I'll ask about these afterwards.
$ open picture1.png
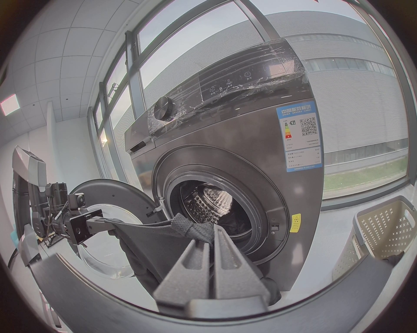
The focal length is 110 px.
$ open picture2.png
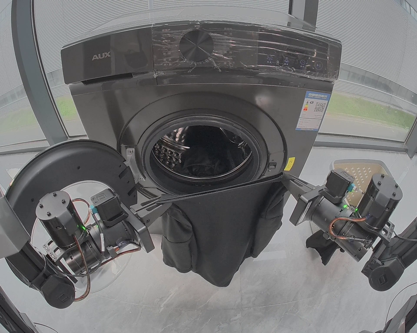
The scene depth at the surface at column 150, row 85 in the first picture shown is 1128mm.
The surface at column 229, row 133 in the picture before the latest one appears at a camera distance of 202mm.
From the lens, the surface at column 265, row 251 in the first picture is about 253mm away.
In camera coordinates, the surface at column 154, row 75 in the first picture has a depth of 1064mm.
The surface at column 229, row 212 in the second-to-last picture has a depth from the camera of 618mm.
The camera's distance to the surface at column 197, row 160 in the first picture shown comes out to 266mm.
